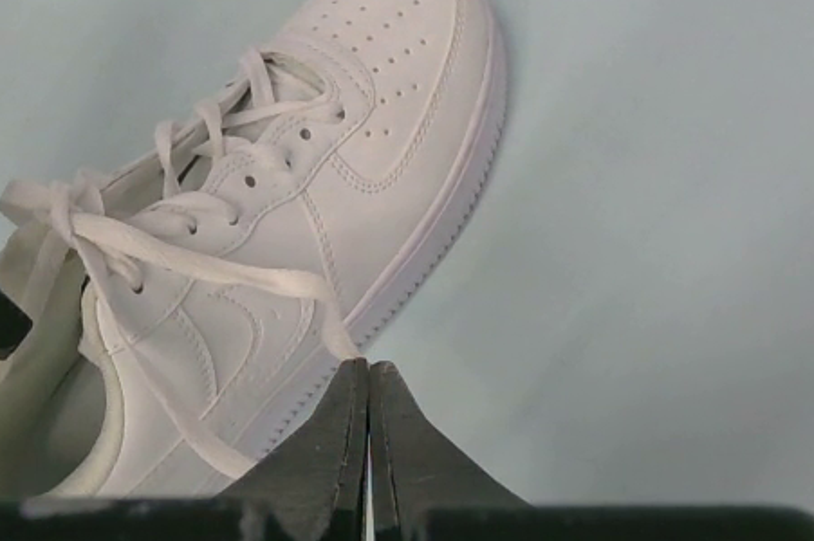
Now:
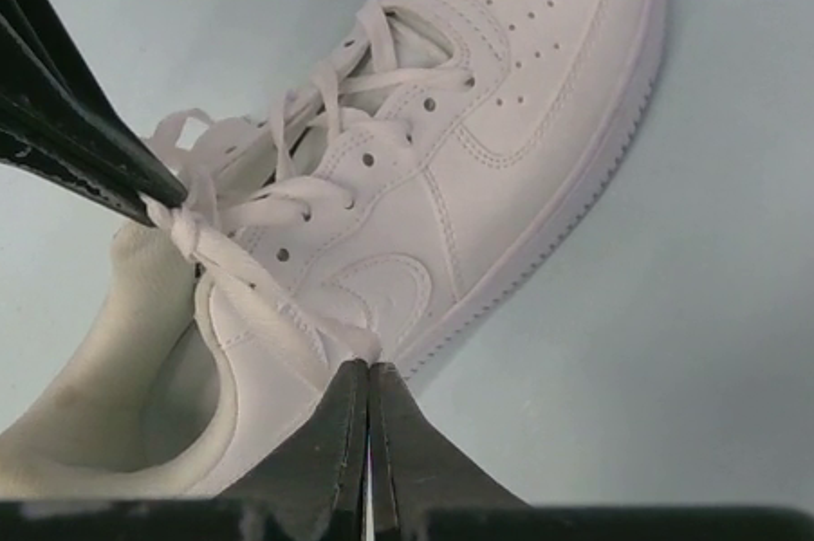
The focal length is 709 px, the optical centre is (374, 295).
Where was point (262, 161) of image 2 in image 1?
[148, 186]
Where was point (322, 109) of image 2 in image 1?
[206, 137]
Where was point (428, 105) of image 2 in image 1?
[304, 134]
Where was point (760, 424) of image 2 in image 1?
[621, 417]
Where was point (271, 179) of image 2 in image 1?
[159, 198]
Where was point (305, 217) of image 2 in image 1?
[192, 230]
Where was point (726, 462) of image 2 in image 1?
[596, 456]
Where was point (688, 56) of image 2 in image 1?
[529, 106]
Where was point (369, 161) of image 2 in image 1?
[251, 182]
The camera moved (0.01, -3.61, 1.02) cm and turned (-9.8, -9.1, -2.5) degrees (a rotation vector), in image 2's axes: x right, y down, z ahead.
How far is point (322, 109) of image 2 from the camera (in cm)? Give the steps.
In image 1: (206, 137)
Lens distortion: small
With the camera's turn undone = (206, 137) rotated by (9.8, 9.1, 2.5) degrees = (326, 4)
Parallax in y = 4 − 109 = -105 px
Pixels from centre = 4 − 295 = -291 px
Depth = (focal length × move down − pixels from centre × move ahead) ÷ parallax = (709 × (-3.61) − (-291) × 1.02) ÷ (-105) = (-2559.49 − (-296.82)) ÷ (-105) = -2262.67 ÷ (-105) = 21.5 cm
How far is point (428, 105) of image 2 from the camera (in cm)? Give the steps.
In image 1: (304, 134)
Lens distortion: small
With the camera's turn undone = (304, 134) rotated by (9.8, 9.1, 2.5) degrees = (427, 0)
Parallax in y = 0 − 105 = -105 px
Pixels from centre = 0 − 295 = -295 px
Depth = (focal length × move down − pixels from centre × move ahead) ÷ parallax = (709 × (-3.61) − (-295) × 1.02) ÷ (-105) = (-2559.49 − (-300.9)) ÷ (-105) = -2258.59 ÷ (-105) = 21.5 cm
